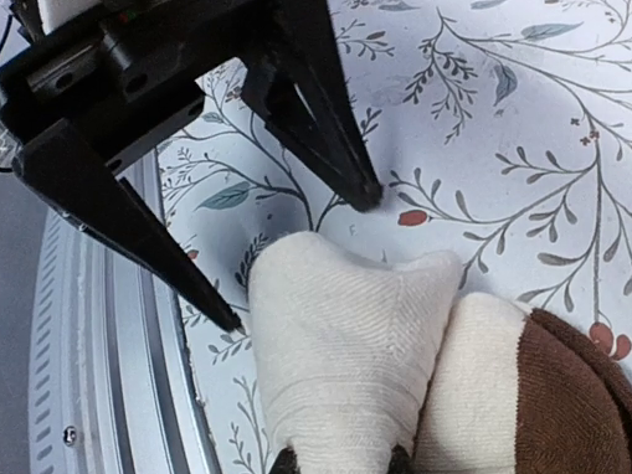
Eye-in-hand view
Am I right that the spot at x=21, y=448 is closer to the camera than the spot at x=467, y=202, or not?
Answer:
No
Nearer to camera: the spot at x=212, y=26, or the spot at x=396, y=242? Tell me briefly.
Answer:
Closer: the spot at x=212, y=26
Is the spot at x=407, y=269 more than 70 mm from where the picture was taken?
Answer:
Yes
What's the distance from my viewpoint to the spot at x=573, y=163? Answer in millimeters. No need to be exact. Answer in a sentence.
Answer:
The camera is 124 mm from the spot at x=573, y=163.
Would the spot at x=466, y=189 be more than 350 mm from the camera in this shot?
Answer:
No
Estimate, in the real 3D scene, the distance from the spot at x=407, y=269 to the spot at x=396, y=242. Answer in millimeters. No need to be exact. Tell me briefly.
Answer:
Close to 35 mm.
Distance from the spot at x=21, y=448 to the spot at x=467, y=202? Answer in millimeters. No need to be exact. Tell me briefly.
Answer:
Roughly 261 mm in a straight line.
